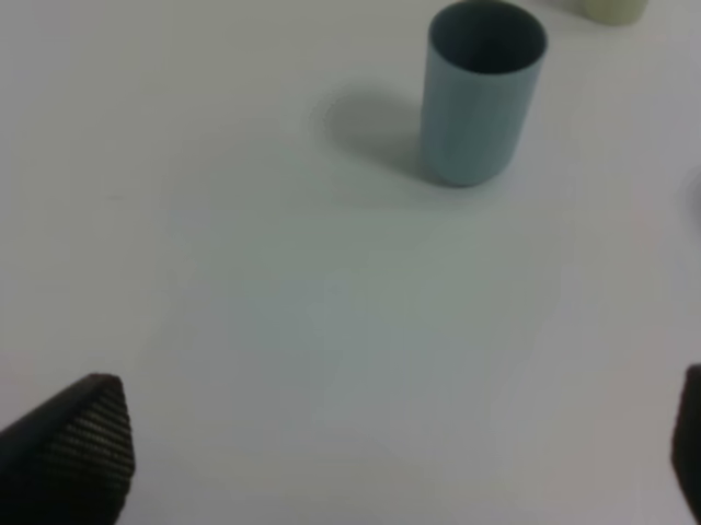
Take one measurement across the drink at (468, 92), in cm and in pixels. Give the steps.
Physical size ≈ 6.1 cm
Edge pixels: (424, 88), (531, 98)
Size in the image = √((531 − 424)² + (98 − 88)²) = 107 px
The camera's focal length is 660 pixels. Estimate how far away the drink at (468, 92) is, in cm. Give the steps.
Distance = focal length × physical size ÷ size in the image = 660 × 6.1 ÷ 107 = 37.6 cm
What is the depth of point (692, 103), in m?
0.474
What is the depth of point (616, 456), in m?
0.312
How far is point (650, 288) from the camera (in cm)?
37.5
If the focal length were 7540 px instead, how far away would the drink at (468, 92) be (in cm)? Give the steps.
Distance = focal length × physical size ÷ size in the image = 7540 × 6.1 ÷ 107 = 429.9 cm
